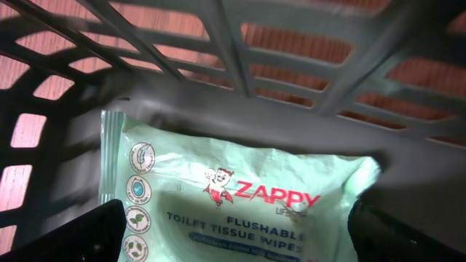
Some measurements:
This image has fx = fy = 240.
Operator: What's the spacing between the jaw tips and the pale green packet @ (228,202)?
Robot: 0.2 inches
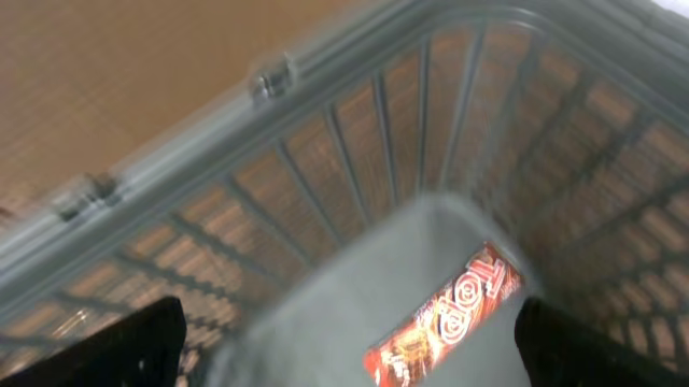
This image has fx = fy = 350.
Operator: What's the spacing between the jaw tips and the red packet @ (401,360)?
A) 16.2 inches
B) 24.1 inches
C) 35.8 inches
D) 10.9 inches
Robot: D) 10.9 inches
